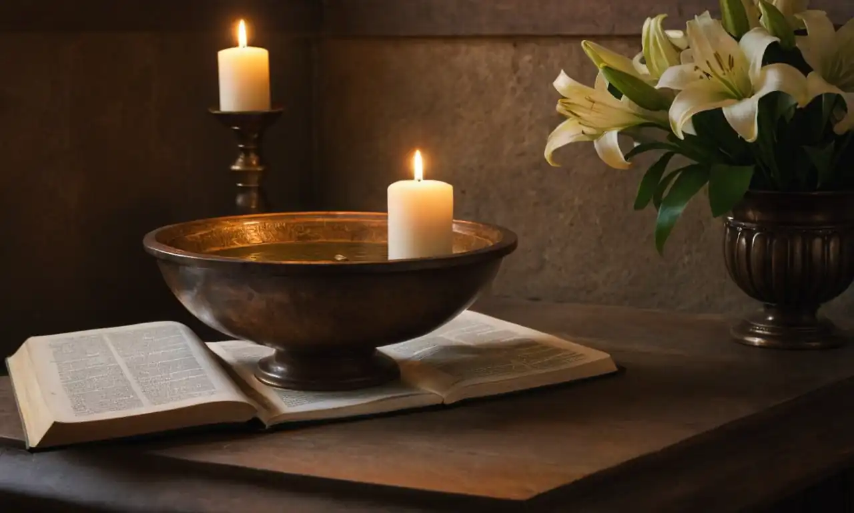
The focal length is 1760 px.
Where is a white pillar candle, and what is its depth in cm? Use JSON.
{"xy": [420, 216], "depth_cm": 155.6}
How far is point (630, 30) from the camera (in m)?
2.045
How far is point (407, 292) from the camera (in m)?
1.505
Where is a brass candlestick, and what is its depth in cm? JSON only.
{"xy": [249, 155], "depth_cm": 201.3}
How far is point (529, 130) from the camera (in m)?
2.151
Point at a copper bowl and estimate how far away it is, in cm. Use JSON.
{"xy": [323, 289], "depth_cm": 148.3}
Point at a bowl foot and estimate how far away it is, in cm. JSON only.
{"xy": [327, 369], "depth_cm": 157.3}
